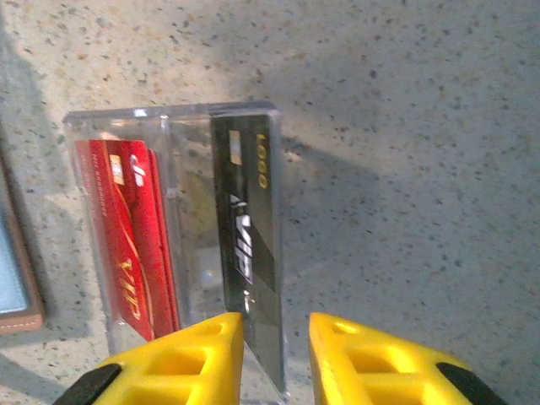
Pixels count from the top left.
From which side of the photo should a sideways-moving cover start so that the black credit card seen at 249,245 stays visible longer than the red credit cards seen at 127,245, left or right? left
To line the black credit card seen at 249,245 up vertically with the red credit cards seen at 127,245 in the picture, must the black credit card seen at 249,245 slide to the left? yes
